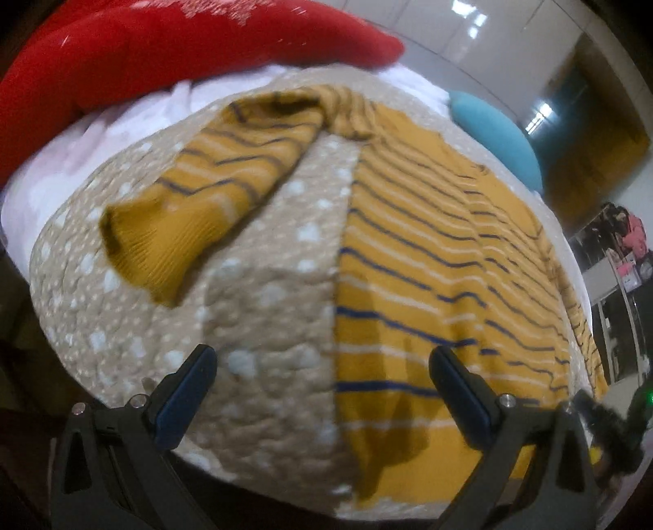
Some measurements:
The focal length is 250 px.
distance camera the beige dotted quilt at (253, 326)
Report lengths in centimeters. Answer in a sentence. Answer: The distance from the camera to the beige dotted quilt at (253, 326) is 12 cm.
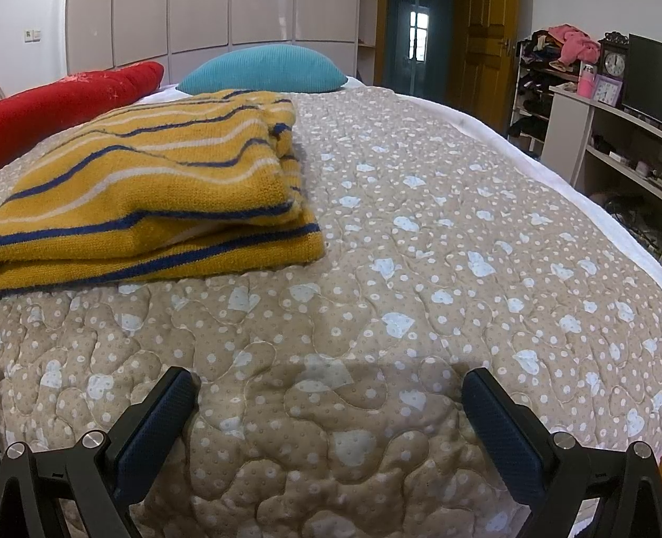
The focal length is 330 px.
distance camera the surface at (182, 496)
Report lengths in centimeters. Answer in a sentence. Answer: The distance from the camera to the surface at (182, 496) is 7 cm.
